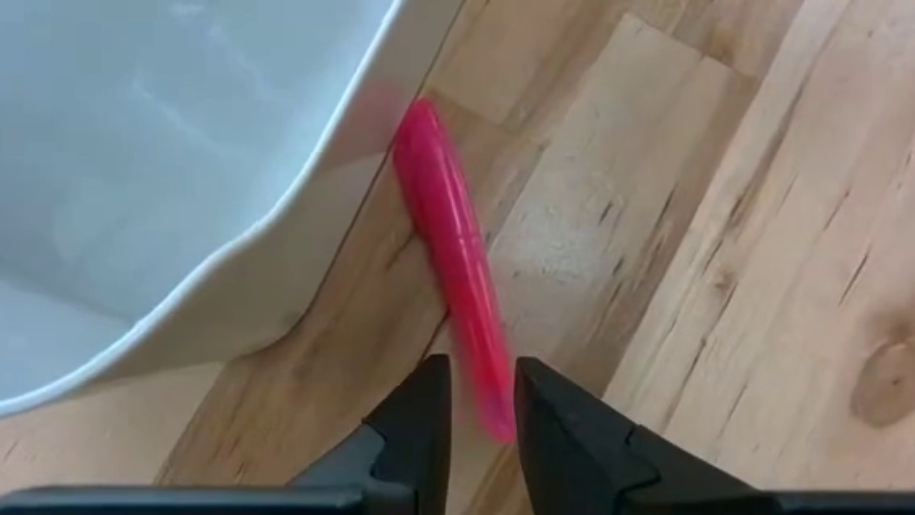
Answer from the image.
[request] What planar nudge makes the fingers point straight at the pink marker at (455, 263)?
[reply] 0.007 metres left, 0.017 metres up.
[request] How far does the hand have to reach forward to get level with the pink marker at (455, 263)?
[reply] 0.030 metres.
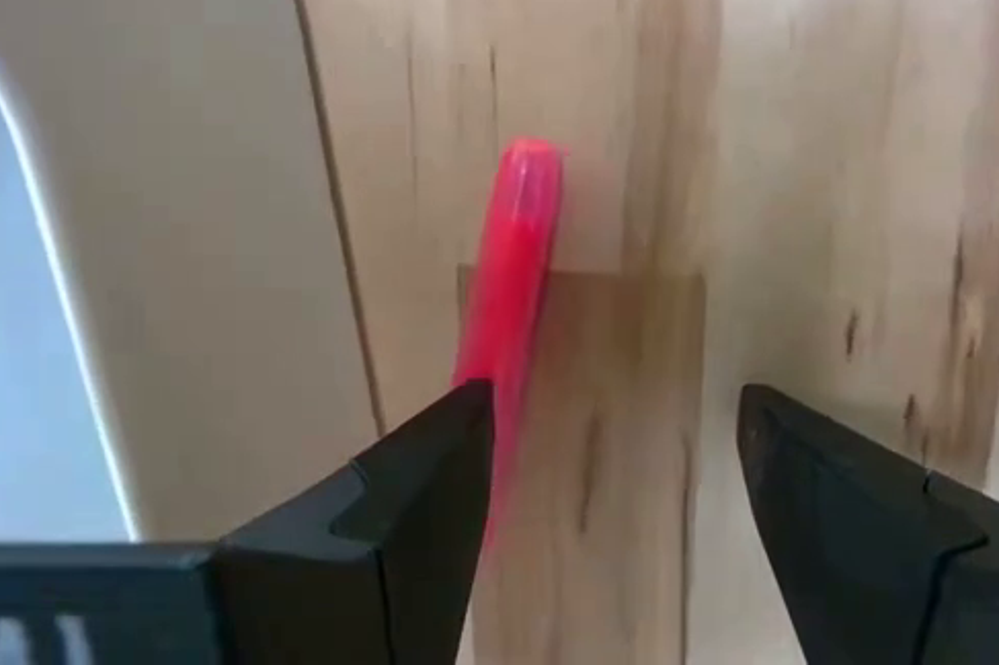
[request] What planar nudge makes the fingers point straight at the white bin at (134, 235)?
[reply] 0.060 metres left, 0.036 metres up.
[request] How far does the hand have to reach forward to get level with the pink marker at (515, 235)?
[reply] 0.010 metres.
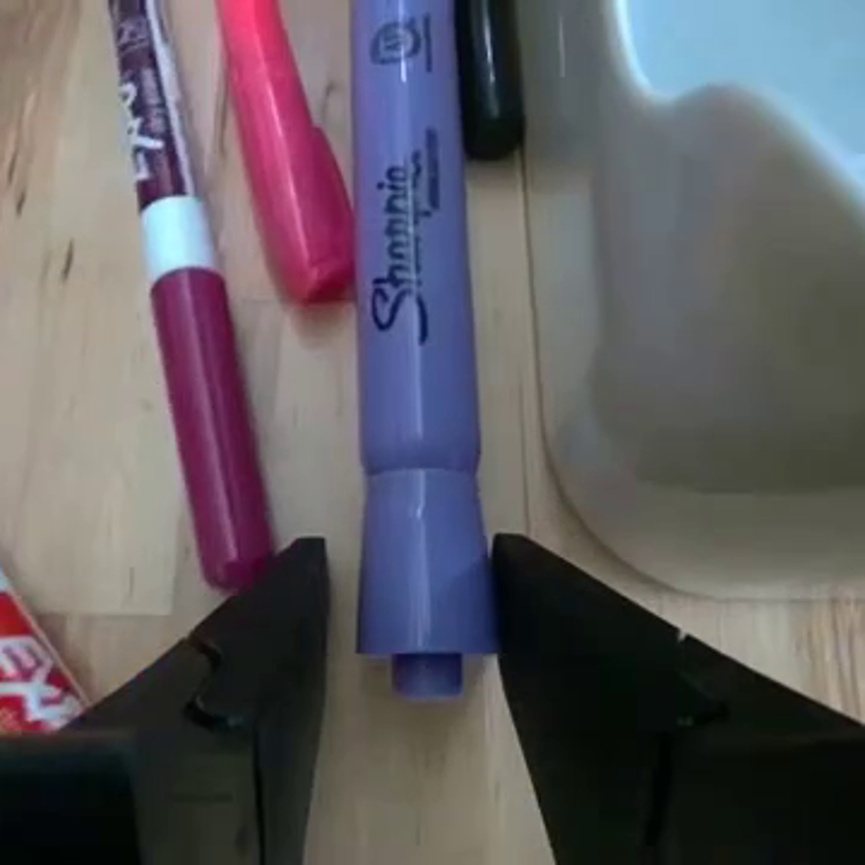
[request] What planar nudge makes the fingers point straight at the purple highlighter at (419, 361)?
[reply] 0.001 metres left, 0.029 metres up.
